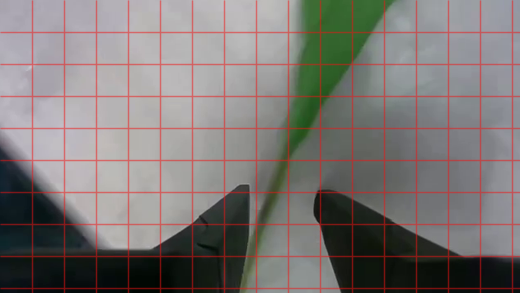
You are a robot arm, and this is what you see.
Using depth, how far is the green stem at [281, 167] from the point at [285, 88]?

about 3.2cm

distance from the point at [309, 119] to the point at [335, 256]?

about 4.9cm

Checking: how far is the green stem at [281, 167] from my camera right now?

about 10.9cm

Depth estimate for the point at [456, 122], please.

about 9.2cm

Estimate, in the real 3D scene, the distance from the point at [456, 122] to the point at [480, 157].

about 1.6cm

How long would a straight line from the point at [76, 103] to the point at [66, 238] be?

about 7.3cm

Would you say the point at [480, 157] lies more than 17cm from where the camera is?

no

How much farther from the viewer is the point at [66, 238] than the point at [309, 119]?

about 3.9cm

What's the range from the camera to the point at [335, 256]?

about 8.7cm

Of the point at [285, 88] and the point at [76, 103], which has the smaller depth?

the point at [285, 88]

